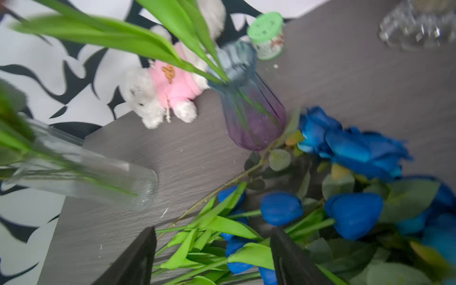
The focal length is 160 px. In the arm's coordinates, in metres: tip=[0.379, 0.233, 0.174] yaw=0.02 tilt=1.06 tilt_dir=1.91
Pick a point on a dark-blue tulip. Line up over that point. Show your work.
Dark-blue tulip: pixel (355, 210)
Going straight down, the gripper lands at: (276, 237)
Offset right in the picture ~ 0.083 m
Offset up in the picture ~ 0.019 m
Picture right, in the arm's axes = (cos(yaw), sin(yaw)) = (cos(0.02), sin(0.02)) = (1.000, 0.020)
Picture up, in the arm's axes = (-sin(yaw), cos(yaw)) = (-0.020, 1.000)
Move = offset right * picture right + offset up * picture up = 0.083 * (1.000, 0.020) + 0.019 * (-0.020, 1.000) = (0.083, 0.021) m
New position = tip + move = (0.379, 0.233) + (0.083, 0.021) = (0.462, 0.254) m
Length of the move = sqrt(0.083**2 + 0.021**2) = 0.086 m
Lined up to begin with (within 0.02 m)? 0.086 >= 0.02, so no
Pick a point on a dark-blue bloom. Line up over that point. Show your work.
Dark-blue bloom: pixel (371, 153)
Going straight down, the gripper lands at: (276, 237)
Offset right in the picture ~ 0.108 m
Offset up in the picture ~ 0.062 m
Picture right, in the arm's axes = (cos(yaw), sin(yaw)) = (cos(0.02), sin(0.02)) = (1.000, 0.020)
Picture up, in the arm's axes = (-sin(yaw), cos(yaw)) = (-0.020, 1.000)
Move = offset right * picture right + offset up * picture up = 0.108 * (1.000, 0.020) + 0.062 * (-0.020, 1.000) = (0.107, 0.064) m
New position = tip + move = (0.379, 0.233) + (0.107, 0.064) = (0.486, 0.297) m
Length of the move = sqrt(0.107**2 + 0.064**2) = 0.125 m
Lined up to begin with (within 0.02 m)? 0.125 >= 0.02, so no
